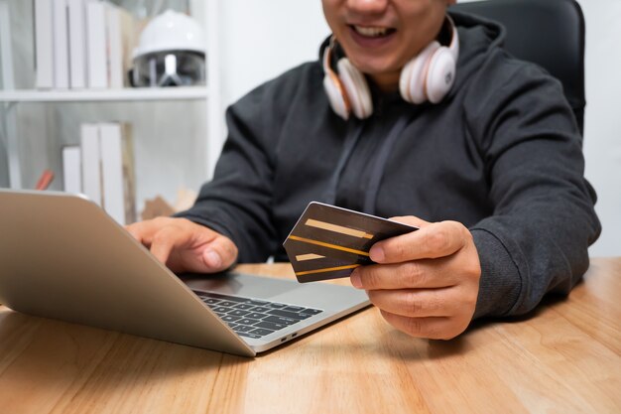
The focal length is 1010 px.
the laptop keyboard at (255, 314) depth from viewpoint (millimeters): 836
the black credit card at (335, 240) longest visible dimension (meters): 0.097
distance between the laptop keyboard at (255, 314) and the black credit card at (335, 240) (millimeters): 134
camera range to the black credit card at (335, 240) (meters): 0.738
